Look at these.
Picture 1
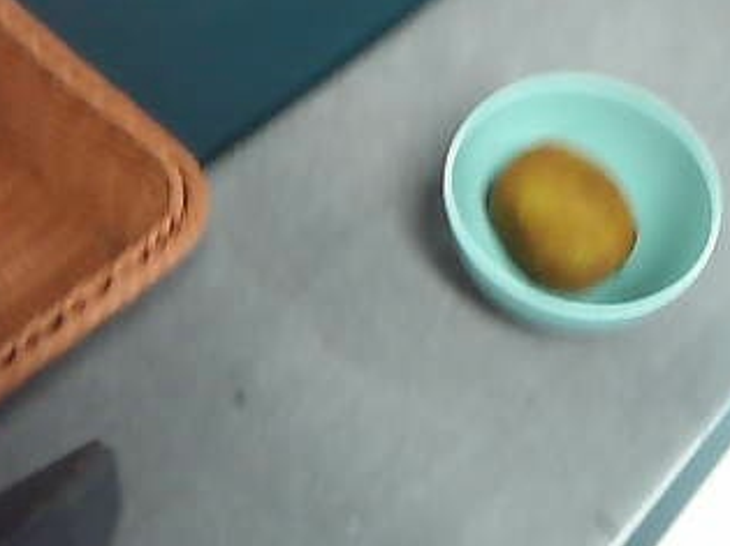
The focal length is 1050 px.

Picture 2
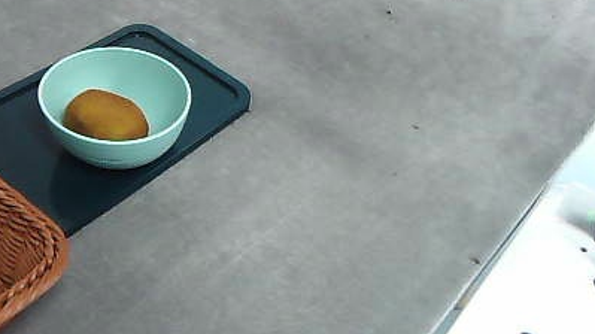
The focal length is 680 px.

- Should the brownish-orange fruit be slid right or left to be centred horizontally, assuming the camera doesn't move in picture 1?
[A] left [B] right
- [A]
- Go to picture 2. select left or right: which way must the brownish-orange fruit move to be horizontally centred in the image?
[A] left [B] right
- [B]
